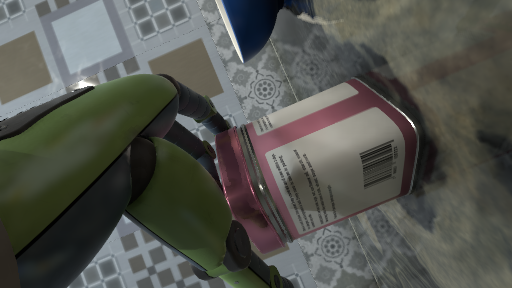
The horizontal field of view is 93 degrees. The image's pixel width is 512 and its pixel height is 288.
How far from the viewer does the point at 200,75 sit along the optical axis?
448mm

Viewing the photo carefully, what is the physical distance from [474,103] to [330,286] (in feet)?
1.35

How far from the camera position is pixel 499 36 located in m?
0.08

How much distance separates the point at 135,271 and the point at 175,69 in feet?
1.22

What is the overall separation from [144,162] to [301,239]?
39.8cm

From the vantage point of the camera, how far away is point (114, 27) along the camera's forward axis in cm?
46.3

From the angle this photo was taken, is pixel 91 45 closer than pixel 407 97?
No

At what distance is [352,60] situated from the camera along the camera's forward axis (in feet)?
0.59

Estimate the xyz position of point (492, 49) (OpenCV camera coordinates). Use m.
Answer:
(0.080, -0.032, 0.082)

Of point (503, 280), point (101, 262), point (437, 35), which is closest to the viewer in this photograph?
point (437, 35)

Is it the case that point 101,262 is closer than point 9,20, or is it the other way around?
point 101,262

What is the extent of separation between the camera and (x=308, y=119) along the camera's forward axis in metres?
0.16

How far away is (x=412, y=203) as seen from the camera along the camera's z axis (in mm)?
181

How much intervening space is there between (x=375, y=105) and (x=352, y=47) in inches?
1.93

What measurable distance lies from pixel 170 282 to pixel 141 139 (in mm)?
444

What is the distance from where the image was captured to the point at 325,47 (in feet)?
0.71

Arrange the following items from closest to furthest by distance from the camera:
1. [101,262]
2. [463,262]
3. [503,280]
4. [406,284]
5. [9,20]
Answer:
[503,280] → [463,262] → [406,284] → [101,262] → [9,20]

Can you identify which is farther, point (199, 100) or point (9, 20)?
point (9, 20)

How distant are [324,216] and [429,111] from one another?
8.7 cm

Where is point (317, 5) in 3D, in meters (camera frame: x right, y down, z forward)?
(0.050, -0.112, 0.199)

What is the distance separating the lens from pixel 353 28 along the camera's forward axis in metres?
0.16

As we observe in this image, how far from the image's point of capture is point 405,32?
0.385 feet

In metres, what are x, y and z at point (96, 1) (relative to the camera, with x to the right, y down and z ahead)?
(-0.305, -0.273, 0.468)
